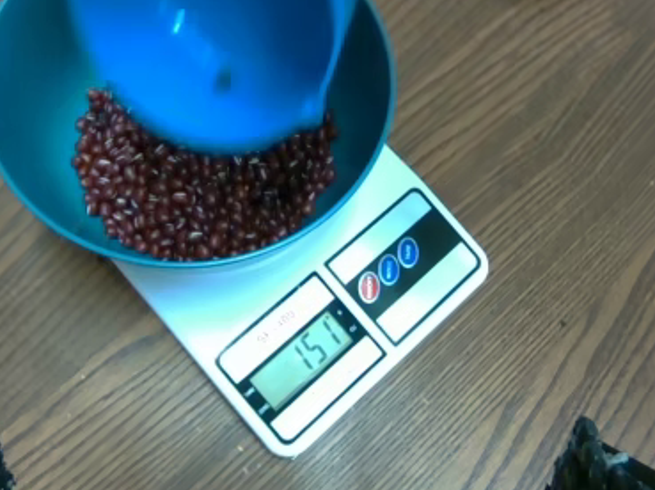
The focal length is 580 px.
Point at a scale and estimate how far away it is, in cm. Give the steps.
Pixel: (300, 320)
Opposite edges: (200, 364), (422, 181)
Size in pixels = √((422 - 200)² + (364 - 181)²) = 288 px
Real size ≈ 15.2 cm
Depth = focal length × real size / size in pixels = 580 × 15.2 / 288 = 30.6 cm
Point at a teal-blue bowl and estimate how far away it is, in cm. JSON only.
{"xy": [36, 77], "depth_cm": 26.0}
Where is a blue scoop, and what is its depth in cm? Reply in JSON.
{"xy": [210, 15], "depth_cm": 17.8}
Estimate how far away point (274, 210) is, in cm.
26.7
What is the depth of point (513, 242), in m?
0.329
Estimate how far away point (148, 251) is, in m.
0.261
